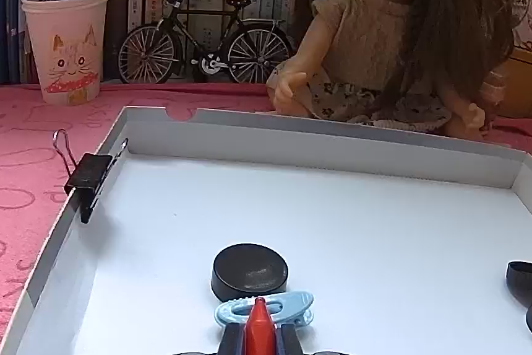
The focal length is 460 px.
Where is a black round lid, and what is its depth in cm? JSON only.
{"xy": [249, 270], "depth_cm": 19.9}
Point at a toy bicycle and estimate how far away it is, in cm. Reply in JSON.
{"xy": [211, 64], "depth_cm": 42.4}
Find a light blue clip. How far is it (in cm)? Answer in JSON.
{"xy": [285, 307], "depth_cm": 17.4}
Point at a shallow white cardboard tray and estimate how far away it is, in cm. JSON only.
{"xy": [390, 143], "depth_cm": 30.9}
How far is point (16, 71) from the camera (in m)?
0.39
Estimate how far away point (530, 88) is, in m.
0.45
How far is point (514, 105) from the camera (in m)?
0.47
